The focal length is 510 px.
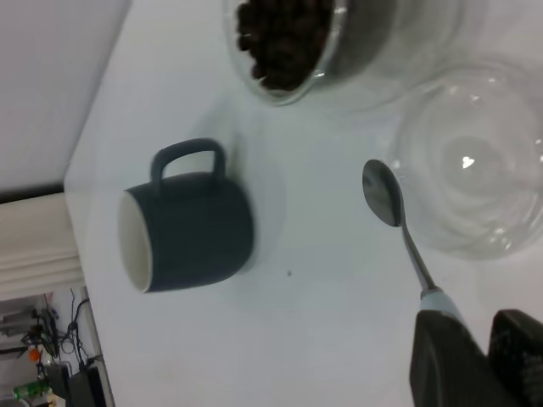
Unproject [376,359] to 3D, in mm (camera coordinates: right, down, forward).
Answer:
(65, 91, 312)

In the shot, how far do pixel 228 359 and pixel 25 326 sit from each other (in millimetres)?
1899

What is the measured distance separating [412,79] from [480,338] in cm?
13.0

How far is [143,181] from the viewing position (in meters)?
0.61

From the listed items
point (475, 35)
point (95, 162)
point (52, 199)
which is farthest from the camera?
point (52, 199)

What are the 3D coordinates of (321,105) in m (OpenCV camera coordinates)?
(0.033, -0.064, 0.320)

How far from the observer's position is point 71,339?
157.8 cm

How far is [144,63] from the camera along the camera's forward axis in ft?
1.81

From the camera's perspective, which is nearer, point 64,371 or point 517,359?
point 517,359

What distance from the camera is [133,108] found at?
601mm

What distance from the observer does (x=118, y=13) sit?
58.0 centimetres

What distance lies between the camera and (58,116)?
2.483 ft

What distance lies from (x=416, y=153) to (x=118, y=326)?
665 millimetres

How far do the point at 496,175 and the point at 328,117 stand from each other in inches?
4.54

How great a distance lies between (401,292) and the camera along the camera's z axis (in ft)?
0.94

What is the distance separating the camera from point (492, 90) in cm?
22.5

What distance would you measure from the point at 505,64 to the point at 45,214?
0.90m

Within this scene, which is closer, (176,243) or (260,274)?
(176,243)

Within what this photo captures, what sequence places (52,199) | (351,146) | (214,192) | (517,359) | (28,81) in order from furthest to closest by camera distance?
(52,199) → (28,81) → (214,192) → (351,146) → (517,359)

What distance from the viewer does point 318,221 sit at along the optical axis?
34.0 centimetres

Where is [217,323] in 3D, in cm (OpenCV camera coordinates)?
(-4.8, 11.1, 49.7)

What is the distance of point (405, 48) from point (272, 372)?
278 millimetres

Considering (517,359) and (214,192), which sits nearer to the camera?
(517,359)
